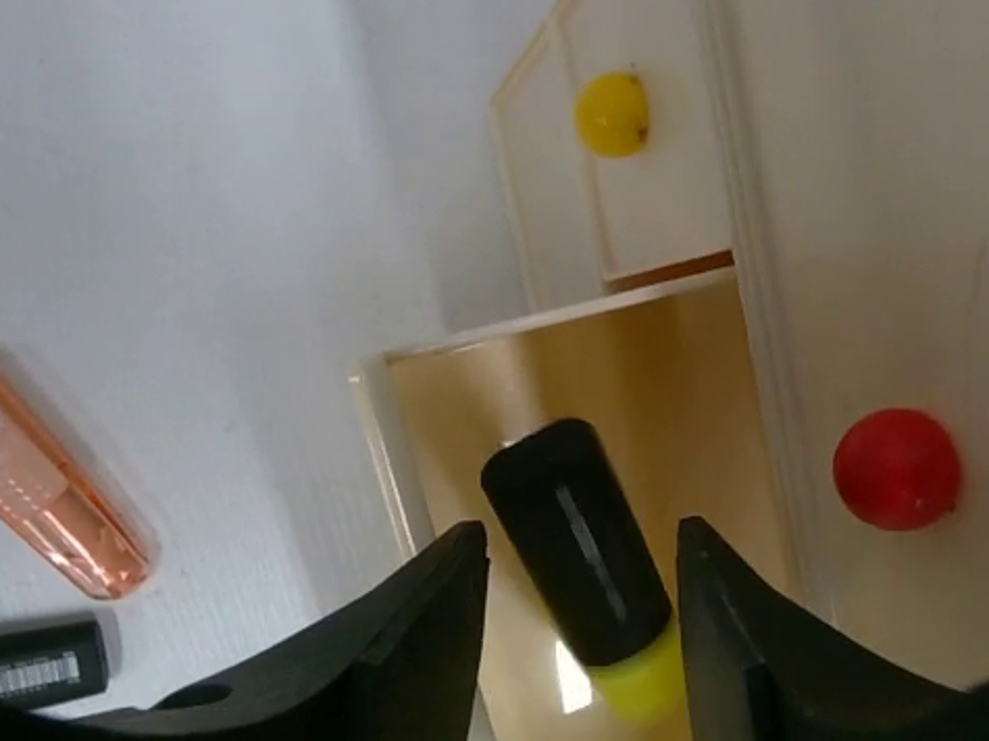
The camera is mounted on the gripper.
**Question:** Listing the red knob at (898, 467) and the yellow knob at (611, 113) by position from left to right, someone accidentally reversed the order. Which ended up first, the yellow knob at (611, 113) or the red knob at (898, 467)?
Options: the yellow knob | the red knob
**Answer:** the red knob

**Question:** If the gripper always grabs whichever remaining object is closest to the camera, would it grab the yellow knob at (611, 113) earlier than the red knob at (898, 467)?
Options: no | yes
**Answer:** no

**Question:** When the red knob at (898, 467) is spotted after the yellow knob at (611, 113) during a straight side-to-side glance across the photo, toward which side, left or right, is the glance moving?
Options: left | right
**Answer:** right

